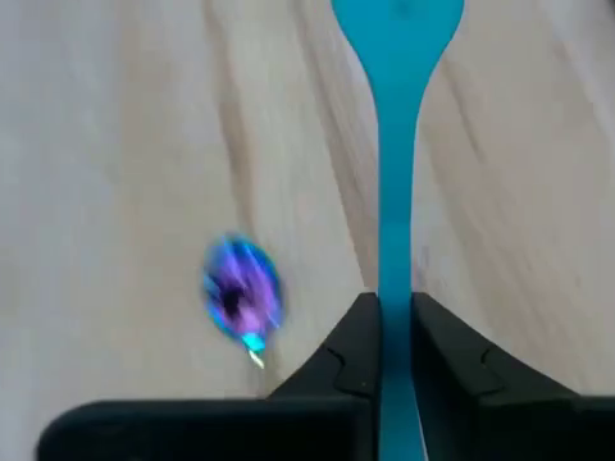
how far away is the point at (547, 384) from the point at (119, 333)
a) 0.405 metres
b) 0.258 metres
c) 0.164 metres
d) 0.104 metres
c) 0.164 metres
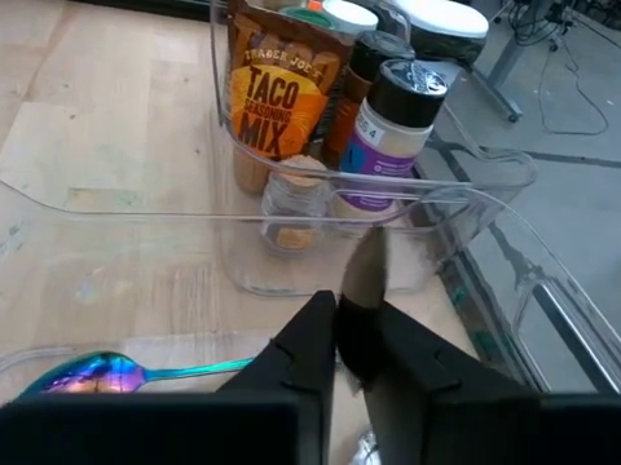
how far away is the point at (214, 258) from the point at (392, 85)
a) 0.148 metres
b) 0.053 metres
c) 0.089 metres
a) 0.148 metres
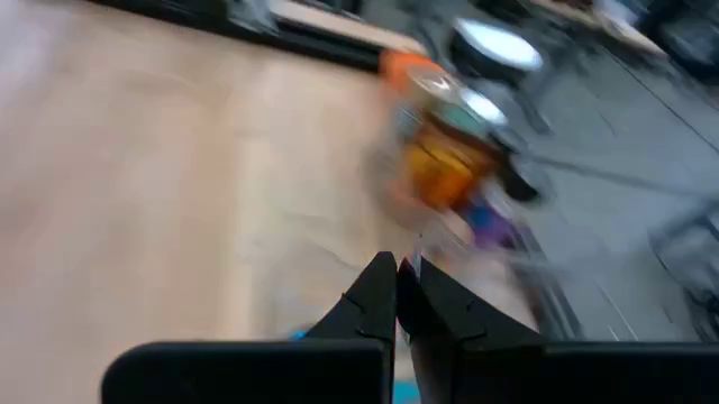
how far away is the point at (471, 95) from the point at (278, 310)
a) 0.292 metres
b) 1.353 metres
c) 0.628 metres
a) 0.292 metres
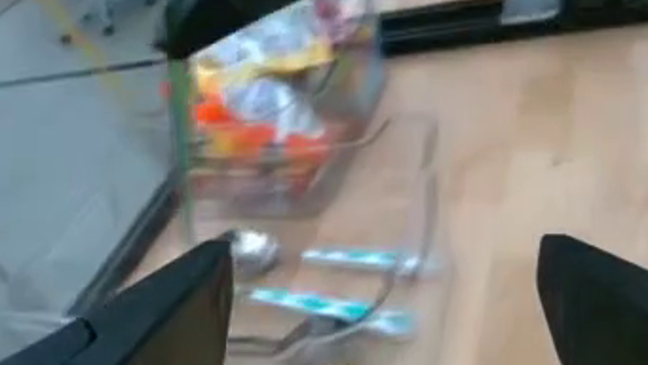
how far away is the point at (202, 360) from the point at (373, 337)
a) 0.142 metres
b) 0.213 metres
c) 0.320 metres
c) 0.320 metres
